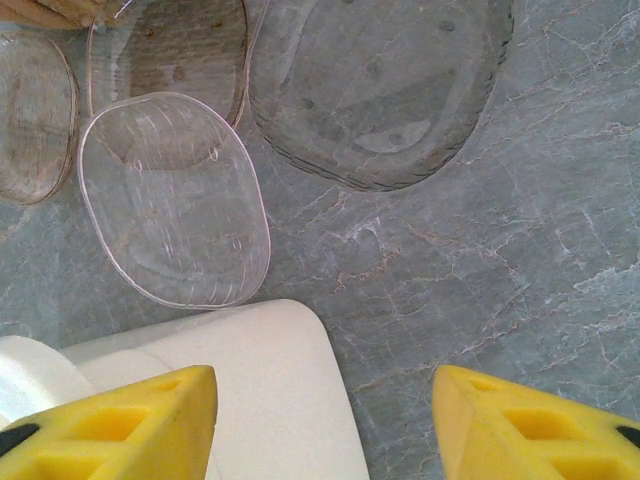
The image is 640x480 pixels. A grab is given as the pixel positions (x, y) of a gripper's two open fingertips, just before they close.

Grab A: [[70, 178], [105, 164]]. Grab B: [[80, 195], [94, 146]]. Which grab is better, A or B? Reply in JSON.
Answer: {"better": "A", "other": "finger_hits_object"}

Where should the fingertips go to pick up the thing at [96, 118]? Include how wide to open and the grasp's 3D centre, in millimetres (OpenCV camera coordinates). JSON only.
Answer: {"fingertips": [[76, 138], [104, 154]], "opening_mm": 36, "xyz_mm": [-194, -75, 322]}

